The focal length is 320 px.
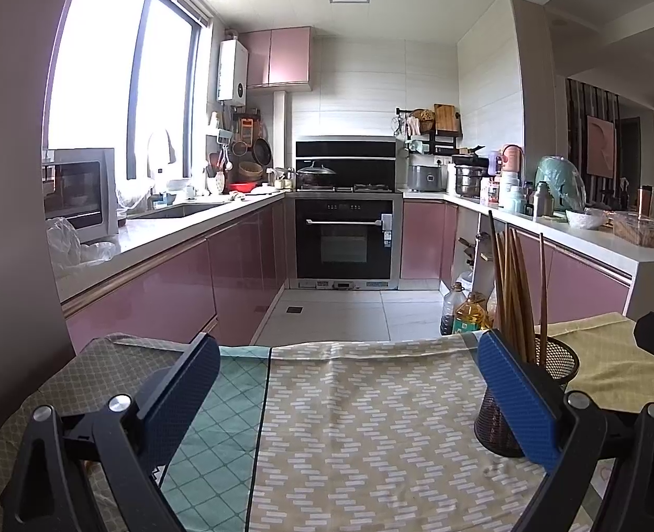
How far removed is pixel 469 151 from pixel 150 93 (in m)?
2.216

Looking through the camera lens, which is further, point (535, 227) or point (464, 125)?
point (464, 125)

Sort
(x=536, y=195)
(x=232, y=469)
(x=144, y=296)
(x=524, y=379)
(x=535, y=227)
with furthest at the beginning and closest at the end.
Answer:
(x=536, y=195) → (x=535, y=227) → (x=144, y=296) → (x=232, y=469) → (x=524, y=379)

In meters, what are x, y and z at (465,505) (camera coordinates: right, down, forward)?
(0.108, 0.201, 0.193)

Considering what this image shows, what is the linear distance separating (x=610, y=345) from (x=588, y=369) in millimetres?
97

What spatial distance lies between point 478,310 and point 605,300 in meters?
0.965

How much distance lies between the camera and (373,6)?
1.851 metres

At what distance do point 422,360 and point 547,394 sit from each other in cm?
35.4

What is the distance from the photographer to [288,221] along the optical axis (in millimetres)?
2465

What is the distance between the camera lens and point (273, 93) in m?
2.627

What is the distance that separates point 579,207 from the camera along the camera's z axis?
1.335m

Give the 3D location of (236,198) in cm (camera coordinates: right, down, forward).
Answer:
(-54.8, -39.8, 186.0)

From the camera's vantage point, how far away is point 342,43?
2486 millimetres

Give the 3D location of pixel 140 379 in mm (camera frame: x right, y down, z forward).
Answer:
(-240, 148, 347)

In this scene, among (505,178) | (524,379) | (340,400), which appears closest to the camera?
(524,379)

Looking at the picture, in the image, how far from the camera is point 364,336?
1913 millimetres

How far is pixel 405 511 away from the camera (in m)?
0.199

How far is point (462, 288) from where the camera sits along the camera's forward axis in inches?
69.47

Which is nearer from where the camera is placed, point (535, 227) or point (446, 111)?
point (535, 227)

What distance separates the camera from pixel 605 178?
257.8 cm

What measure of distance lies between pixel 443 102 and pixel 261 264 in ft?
7.271

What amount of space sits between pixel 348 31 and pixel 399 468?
3.094 metres

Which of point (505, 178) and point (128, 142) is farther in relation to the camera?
point (505, 178)
